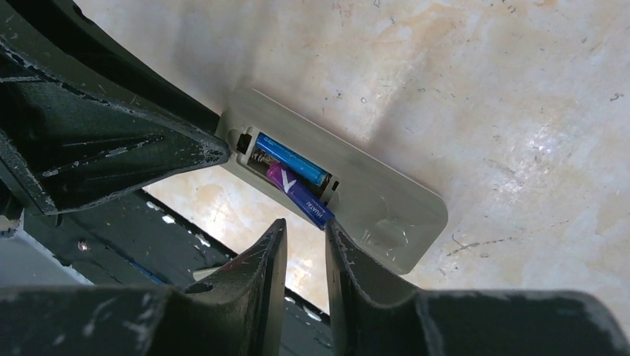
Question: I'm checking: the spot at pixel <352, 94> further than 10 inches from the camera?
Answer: no

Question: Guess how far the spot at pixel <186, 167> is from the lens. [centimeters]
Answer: ~16.3 centimeters

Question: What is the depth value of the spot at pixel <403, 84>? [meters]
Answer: ~0.157 meters

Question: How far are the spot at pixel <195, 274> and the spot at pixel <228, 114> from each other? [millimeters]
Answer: ~132 millimeters

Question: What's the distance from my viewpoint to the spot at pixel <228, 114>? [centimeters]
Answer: ~17.4 centimeters

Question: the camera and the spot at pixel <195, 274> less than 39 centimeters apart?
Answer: yes

